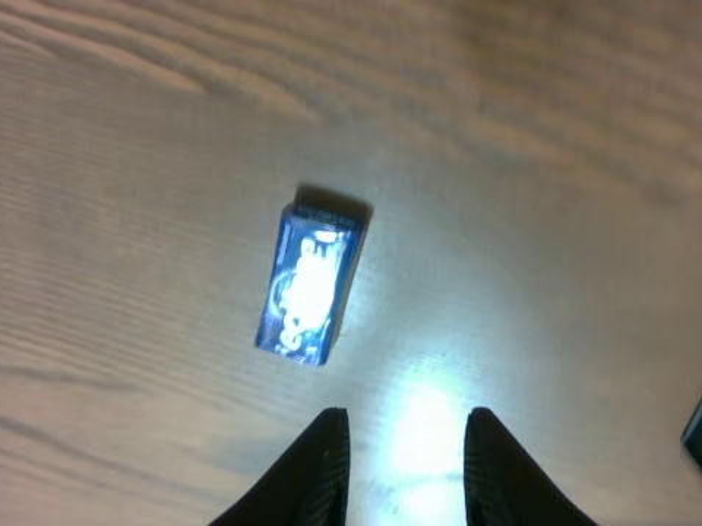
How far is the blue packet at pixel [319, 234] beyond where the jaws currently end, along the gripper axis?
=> about 13.8 cm
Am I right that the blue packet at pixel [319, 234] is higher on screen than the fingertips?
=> yes
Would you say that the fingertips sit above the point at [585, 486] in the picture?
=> yes
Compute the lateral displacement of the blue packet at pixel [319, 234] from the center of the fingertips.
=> 3.9 cm to the left
